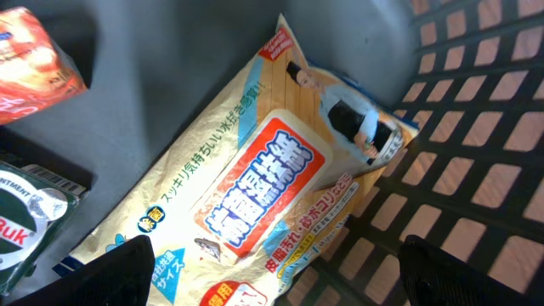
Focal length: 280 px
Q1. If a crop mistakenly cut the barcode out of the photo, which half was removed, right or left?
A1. left

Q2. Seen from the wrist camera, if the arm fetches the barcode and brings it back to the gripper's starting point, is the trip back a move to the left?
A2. no

